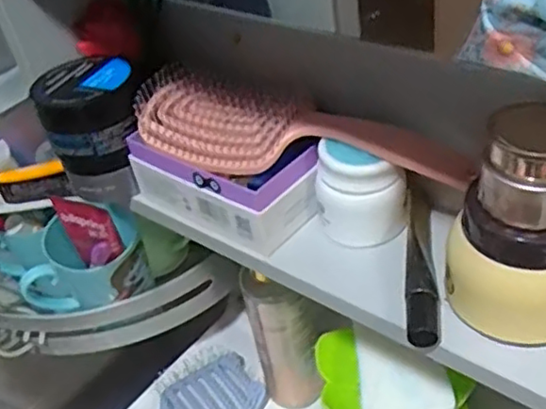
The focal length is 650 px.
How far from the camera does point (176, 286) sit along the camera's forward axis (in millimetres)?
617

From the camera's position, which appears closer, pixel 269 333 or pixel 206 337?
pixel 269 333

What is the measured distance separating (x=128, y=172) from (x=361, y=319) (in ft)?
0.661

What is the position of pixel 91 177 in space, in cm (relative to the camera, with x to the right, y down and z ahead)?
(-12.8, -1.9, 47.0)

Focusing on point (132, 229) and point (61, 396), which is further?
point (61, 396)

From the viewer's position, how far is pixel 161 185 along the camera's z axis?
450 millimetres

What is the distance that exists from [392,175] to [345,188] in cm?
3.0

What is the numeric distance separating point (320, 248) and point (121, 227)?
0.205 meters

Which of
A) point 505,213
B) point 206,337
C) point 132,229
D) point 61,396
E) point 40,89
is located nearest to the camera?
point 505,213

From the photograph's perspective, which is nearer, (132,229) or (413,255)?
(413,255)

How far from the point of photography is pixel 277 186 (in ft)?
1.298

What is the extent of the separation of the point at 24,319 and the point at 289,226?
308mm

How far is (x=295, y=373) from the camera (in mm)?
589

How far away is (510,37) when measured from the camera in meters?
0.540

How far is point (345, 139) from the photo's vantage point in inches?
15.59

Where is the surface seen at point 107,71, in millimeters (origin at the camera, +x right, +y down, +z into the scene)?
(-113, -92, 456)

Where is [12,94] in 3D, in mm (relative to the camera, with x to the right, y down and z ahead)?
(-240, -101, 616)

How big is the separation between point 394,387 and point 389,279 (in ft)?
0.357

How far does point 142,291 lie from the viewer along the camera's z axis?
2.012ft

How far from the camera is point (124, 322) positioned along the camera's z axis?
612 millimetres

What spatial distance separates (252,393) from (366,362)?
212mm

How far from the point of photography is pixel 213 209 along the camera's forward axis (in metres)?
0.416

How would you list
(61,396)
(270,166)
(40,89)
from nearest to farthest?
(270,166) → (40,89) → (61,396)
